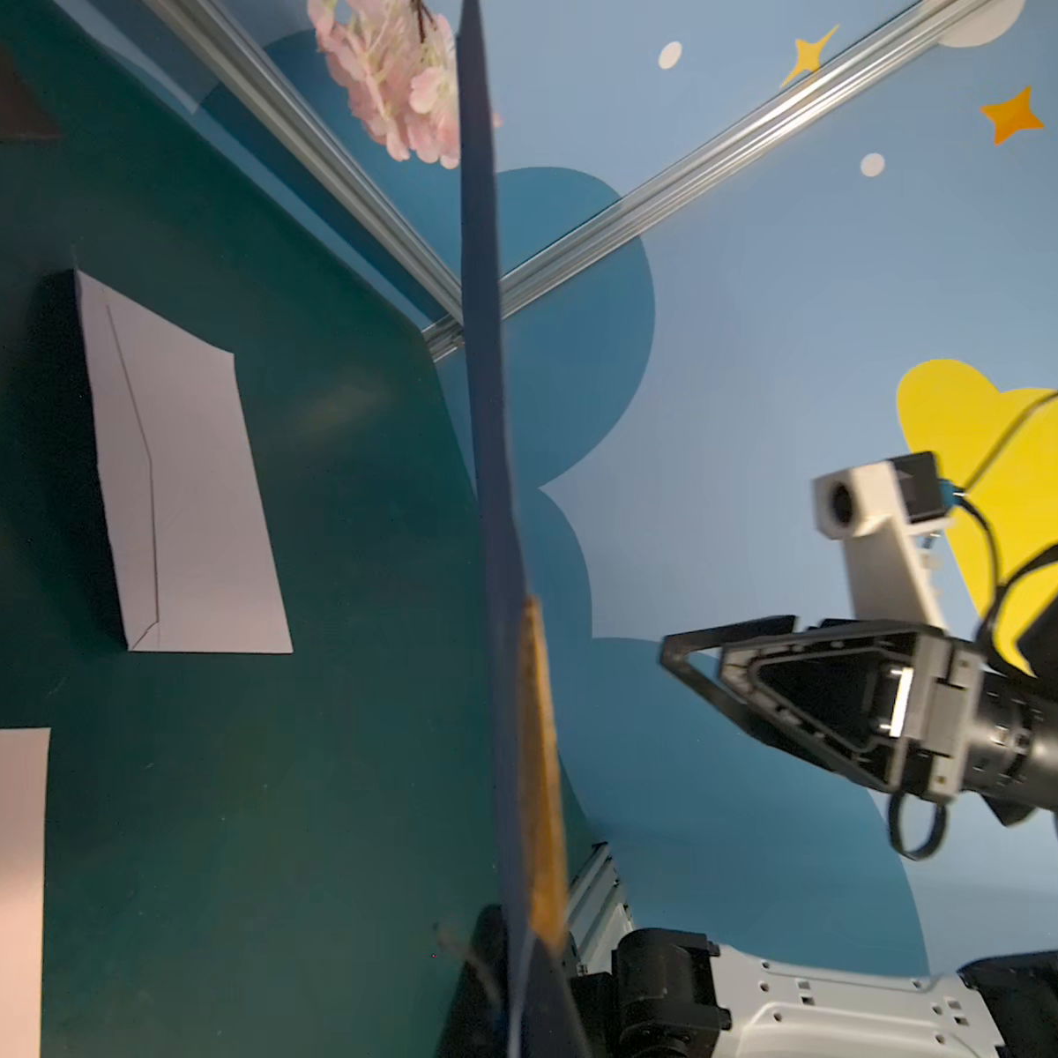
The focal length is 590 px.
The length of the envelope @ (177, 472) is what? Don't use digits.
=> twenty-one centimetres
